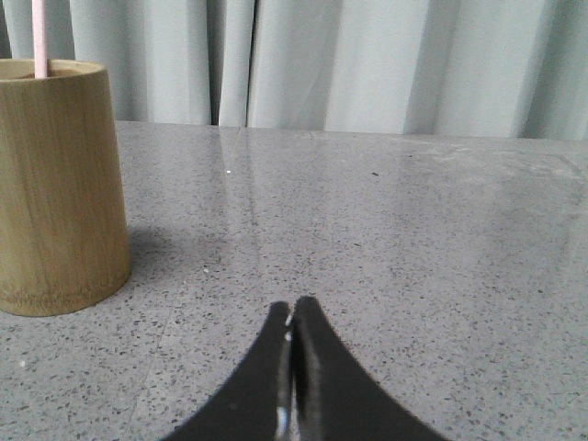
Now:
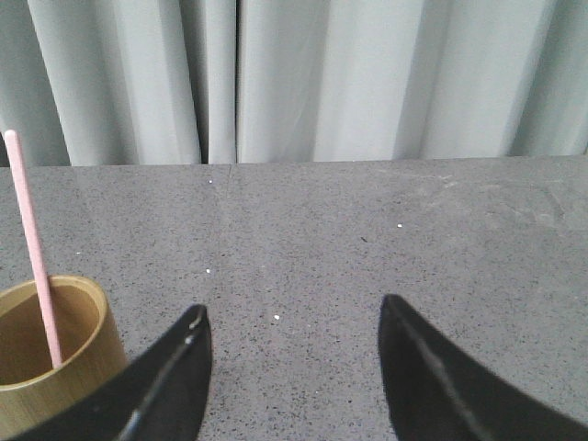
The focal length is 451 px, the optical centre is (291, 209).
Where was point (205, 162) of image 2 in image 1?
[214, 123]
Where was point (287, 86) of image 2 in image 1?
[301, 50]
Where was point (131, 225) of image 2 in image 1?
[135, 153]
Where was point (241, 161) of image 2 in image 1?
[250, 125]
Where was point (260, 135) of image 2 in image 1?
[272, 98]
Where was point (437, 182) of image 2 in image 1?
[449, 147]
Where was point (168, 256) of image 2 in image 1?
[170, 172]
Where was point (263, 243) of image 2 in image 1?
[269, 171]
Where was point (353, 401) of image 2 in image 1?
[363, 268]
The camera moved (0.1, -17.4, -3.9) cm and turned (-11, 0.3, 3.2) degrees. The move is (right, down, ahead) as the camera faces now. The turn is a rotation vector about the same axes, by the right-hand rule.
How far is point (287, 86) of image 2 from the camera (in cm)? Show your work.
Same point in image 1: (301, 50)
Lens distortion: small
Without the rotation = (301, 50) rotated by (11, -0.3, -3.2) degrees = (287, -56)
Disparity in y = -56 - 86 = -142 px
Pixels from centre = -56 - 209 = -265 px
Depth = (focal length × move down - pixels from centre × move ahead) / disparity = (451 × (-17.4) - (-265) × (-3.9)) / (-142) = (-7847.4 - 1033.5) / (-142) = -8880.9 / (-142) = 62.5 cm
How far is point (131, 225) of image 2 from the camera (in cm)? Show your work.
Same point in image 1: (135, 153)
Lens distortion: small
Without the rotation = (135, 153) rotated by (11, -0.3, -3.2) degrees = (120, 71)
Disparity in y = 71 - 225 = -154 px
Pixels from centre = 71 - 209 = -138 px
Depth = (focal length × move down - pixels from centre × move ahead) / disparity = (451 × (-17.4) - (-138) × (-3.9)) / (-154) = (-7847.4 - 538.2) / (-154) = -8385.6 / (-154) = 54.5 cm
